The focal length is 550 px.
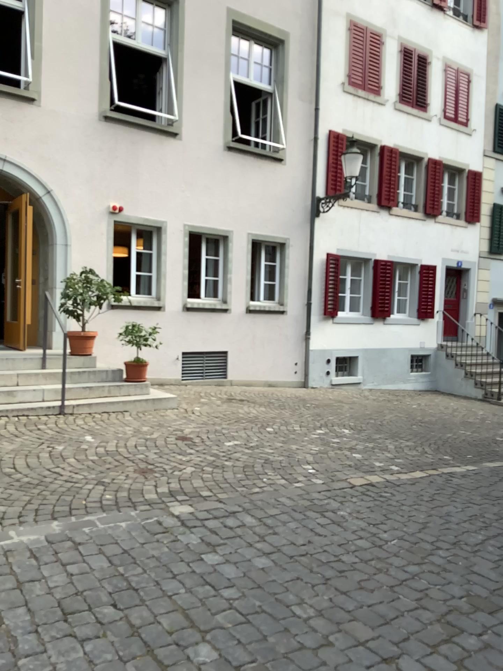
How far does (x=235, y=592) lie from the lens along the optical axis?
2.83 metres

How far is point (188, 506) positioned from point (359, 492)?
1.52 m

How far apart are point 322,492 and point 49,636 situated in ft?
8.98

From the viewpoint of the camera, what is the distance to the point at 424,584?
3.06 meters

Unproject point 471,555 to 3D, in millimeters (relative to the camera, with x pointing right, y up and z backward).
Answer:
(1382, -1401, -3488)

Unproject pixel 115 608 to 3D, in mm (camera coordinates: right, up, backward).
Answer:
(-642, -1284, -2586)

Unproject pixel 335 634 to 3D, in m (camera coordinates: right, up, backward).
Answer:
(0.38, -1.37, -2.51)

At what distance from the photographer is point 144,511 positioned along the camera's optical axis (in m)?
3.92

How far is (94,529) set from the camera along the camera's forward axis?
3.53 meters

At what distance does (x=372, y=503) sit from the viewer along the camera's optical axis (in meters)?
4.46

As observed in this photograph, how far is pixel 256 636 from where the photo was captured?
8.00 feet

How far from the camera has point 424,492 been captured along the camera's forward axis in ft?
15.8

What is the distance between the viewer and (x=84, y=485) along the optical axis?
4.35 m

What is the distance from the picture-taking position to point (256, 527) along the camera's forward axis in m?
3.80
